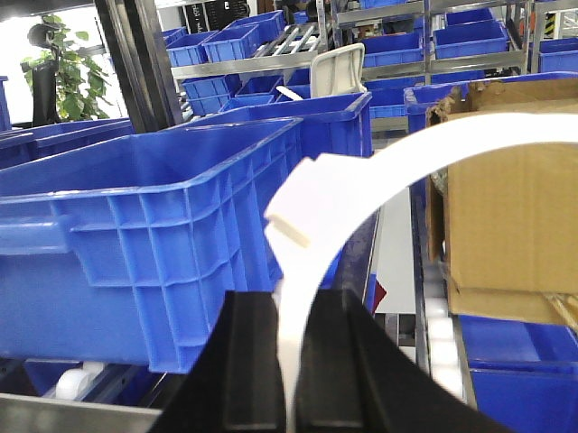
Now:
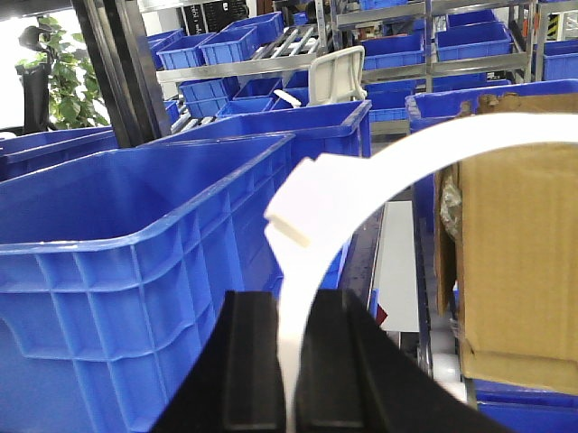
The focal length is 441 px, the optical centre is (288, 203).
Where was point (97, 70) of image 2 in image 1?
[115, 64]
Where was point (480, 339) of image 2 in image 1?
[463, 277]
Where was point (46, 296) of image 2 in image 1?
[113, 233]
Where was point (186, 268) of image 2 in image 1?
[222, 215]
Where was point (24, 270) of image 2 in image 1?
[94, 212]
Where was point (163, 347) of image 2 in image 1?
[205, 276]
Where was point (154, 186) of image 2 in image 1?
[174, 167]
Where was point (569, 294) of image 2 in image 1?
[535, 236]
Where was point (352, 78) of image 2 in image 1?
[353, 75]
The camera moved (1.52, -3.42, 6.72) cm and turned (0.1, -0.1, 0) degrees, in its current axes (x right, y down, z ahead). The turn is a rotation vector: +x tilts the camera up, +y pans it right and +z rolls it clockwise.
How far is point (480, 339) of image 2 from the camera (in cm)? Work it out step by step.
Same point in image 1: (463, 277)
Lens distortion: small
Corrected for the turn = (463, 277) rotated by (-0.1, 0.1, 0) degrees = (464, 278)
Disparity in y = 278 - 339 = -61 px
Pixels from centre = 278 - 203 = 75 px
Depth = (focal length * move down - pixels from centre * move ahead) / disparity = (441 * (-3.42) - 75 * 6.72) / (-61) = (-1508.22 - 504) / (-61) = -2012.22 / (-61) = 33.0 cm
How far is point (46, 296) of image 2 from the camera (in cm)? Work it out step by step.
Same point in image 1: (113, 233)
Lens distortion: small
Corrected for the turn = (113, 233) rotated by (-0.1, 0.1, 0) degrees = (114, 234)
Disparity in x = 114 - 46 = 68 px
Pixels from centre = 114 - 288 = -174 px
Depth = (focal length * move right - pixels from centre * move ahead) / disparity = (441 * 1.52 - (-174) * 6.72) / 68 = (670.32 - (-1169.28)) / 68 = 1839.6 / 68 = 27.1 cm
